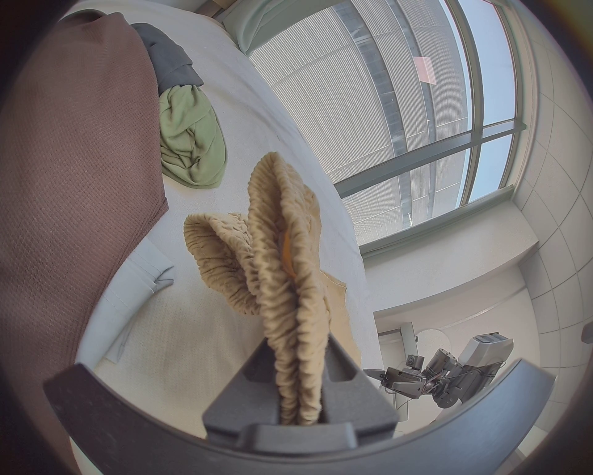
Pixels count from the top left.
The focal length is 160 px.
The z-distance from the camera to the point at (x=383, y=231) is 199 cm.
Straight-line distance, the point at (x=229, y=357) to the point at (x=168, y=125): 23 cm.
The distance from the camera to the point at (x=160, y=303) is 10 cm.
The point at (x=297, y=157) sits 57 cm from the camera.
